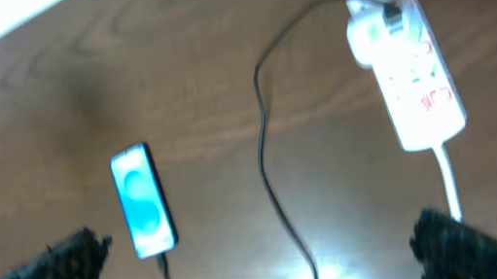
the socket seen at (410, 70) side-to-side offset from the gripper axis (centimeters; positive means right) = 18
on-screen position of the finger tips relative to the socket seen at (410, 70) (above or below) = below
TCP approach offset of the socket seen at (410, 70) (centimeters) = 26
